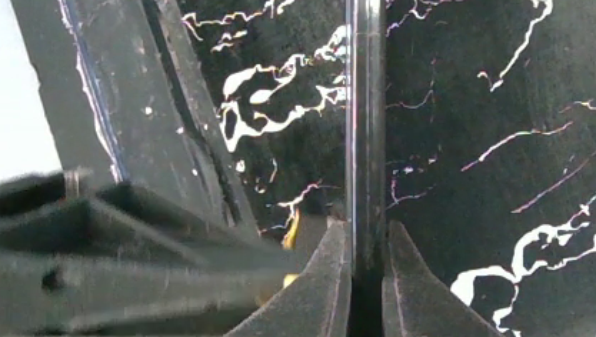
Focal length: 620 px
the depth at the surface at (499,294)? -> Around 10.8 inches
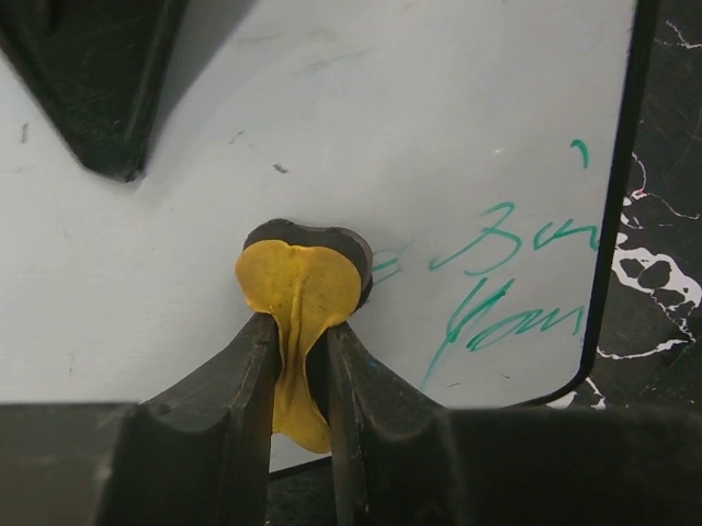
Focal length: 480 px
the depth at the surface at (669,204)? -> Around 9.9 inches
